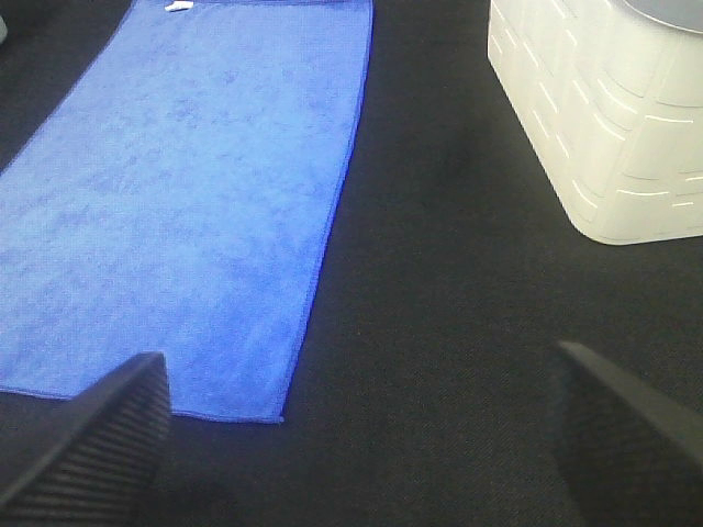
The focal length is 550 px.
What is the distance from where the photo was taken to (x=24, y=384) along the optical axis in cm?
39.9

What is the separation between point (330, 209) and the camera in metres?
0.493

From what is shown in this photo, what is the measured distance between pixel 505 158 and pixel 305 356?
272 mm

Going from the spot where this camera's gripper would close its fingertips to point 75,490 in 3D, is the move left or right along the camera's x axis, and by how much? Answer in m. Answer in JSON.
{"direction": "left", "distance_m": 0.041}

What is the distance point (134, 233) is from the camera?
485mm

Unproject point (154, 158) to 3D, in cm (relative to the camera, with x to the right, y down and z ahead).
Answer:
(-19.4, -8.5, 54.4)

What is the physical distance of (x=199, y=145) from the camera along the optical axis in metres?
0.554

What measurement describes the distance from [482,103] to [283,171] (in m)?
0.223

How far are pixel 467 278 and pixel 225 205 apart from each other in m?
0.225

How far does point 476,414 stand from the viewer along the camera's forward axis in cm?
37.1

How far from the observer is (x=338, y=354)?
15.86 inches

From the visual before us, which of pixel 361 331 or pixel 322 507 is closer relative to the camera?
pixel 322 507

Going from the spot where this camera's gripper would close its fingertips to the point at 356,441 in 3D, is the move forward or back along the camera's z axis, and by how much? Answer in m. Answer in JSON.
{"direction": "forward", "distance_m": 0.242}

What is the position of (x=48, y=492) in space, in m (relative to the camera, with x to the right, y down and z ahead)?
(-0.041, 0.034, 0.075)

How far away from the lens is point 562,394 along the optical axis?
111mm

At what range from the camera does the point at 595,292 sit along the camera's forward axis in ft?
1.398

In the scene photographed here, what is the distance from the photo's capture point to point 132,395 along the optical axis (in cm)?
10.1

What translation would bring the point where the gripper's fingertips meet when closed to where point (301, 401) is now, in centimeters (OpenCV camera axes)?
(-3.5, 7.7, 26.1)

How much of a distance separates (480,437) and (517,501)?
0.138 feet

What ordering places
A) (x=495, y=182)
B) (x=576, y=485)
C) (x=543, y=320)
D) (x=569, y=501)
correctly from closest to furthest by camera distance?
(x=576, y=485), (x=569, y=501), (x=543, y=320), (x=495, y=182)

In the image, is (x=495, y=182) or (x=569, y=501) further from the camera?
(x=495, y=182)

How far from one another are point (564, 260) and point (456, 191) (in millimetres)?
112

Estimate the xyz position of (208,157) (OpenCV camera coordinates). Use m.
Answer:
(-0.142, -0.086, 0.543)

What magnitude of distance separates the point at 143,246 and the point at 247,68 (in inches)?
10.46

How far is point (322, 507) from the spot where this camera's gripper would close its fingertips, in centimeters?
25.5

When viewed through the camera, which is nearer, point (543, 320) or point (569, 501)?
point (569, 501)

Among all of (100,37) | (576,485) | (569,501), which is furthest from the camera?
(100,37)
